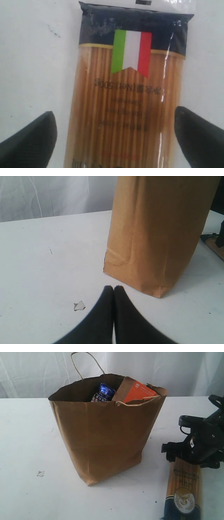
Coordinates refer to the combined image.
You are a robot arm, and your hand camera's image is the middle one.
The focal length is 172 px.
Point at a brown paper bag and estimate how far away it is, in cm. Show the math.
Position in the image: (157, 235)
Edges: (112, 210), (198, 240)
Span in the image = √((198 - 112)² + (240 - 210)²) = 91 px
Physical span ≈ 15.6 cm
Depth = focal length · physical span / span in the image = 172 · 15.6 / 91 = 29.5 cm
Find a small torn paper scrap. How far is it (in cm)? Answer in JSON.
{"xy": [79, 306], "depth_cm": 31.4}
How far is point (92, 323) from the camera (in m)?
0.073
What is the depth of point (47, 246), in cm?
48.9
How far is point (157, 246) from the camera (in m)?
0.283
